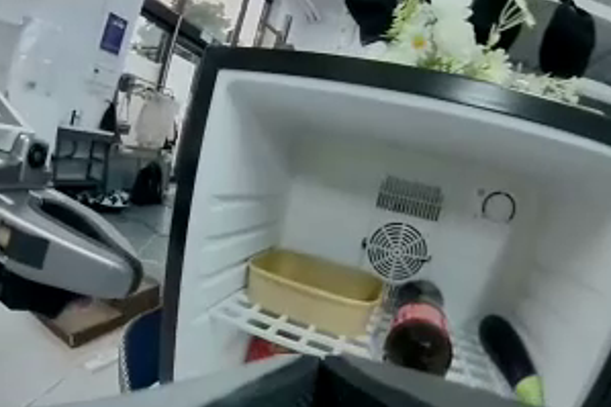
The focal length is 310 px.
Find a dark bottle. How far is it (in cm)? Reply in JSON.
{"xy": [417, 340], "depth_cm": 23.6}
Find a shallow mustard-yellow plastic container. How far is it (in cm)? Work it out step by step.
Position in the image: (323, 293)
Opposite edges: (249, 269), (371, 310)
Size in pixels = sqrt((371 - 249)^2 + (310 - 269)^2) = 129 px
Actual size ≈ 14.4 cm
Depth = focal length * actual size / size in pixels = 310 * 14.4 / 129 = 34.6 cm
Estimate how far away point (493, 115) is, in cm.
20.2
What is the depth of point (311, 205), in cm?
44.7
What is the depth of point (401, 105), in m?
0.22
